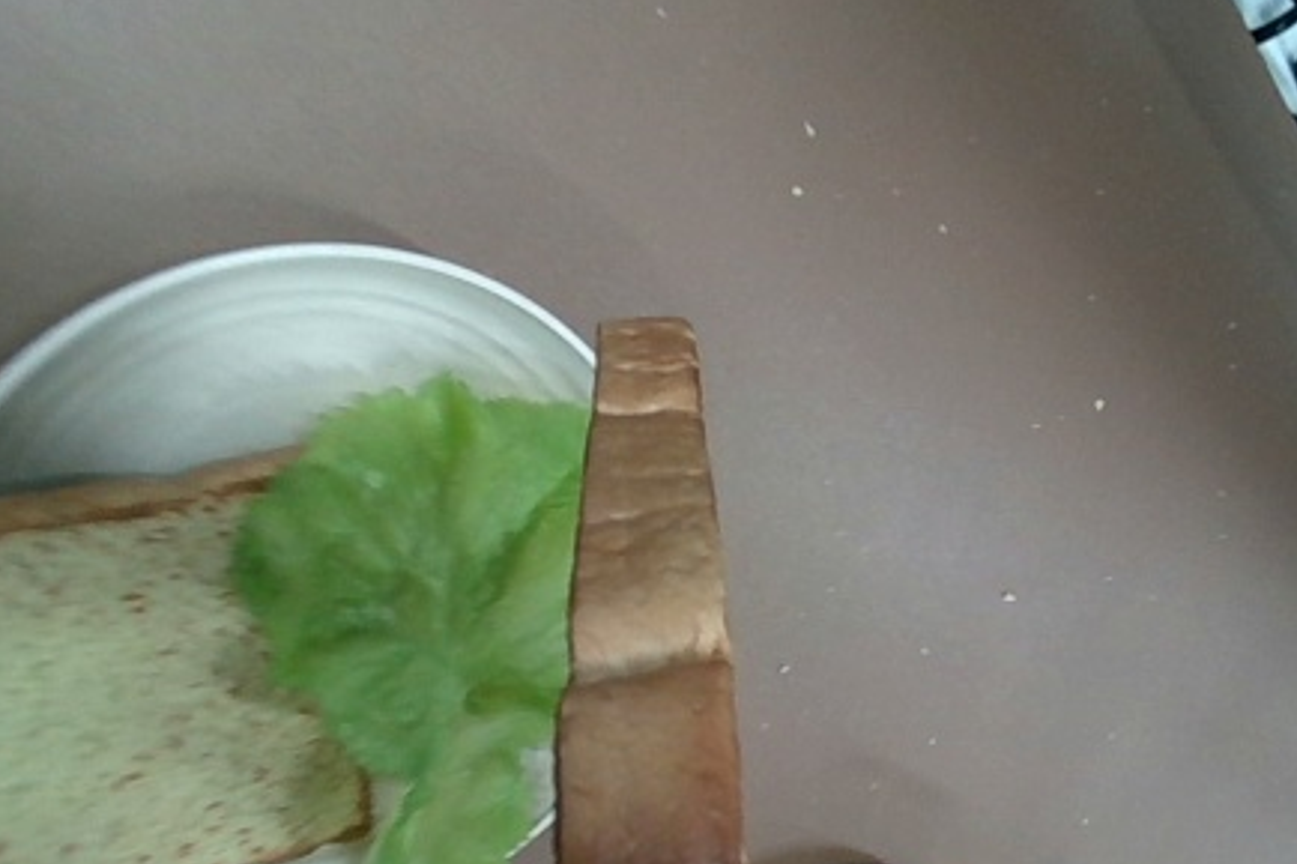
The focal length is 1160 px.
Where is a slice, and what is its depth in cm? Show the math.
Location: (649, 748)
Opposite edges: (557, 771), (742, 771)
Span in pixels = 742 − 557 = 185 px
Physical span ≈ 1.9 cm
Distance = focal length × physical span ÷ span in pixels = 1160 × 1.9 ÷ 185 = 11.9 cm
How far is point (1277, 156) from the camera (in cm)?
48.6
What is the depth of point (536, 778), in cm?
28.7
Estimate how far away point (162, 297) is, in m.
0.27
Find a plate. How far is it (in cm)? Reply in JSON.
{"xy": [219, 342], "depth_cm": 28.1}
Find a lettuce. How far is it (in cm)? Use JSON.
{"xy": [419, 629], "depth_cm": 27.3}
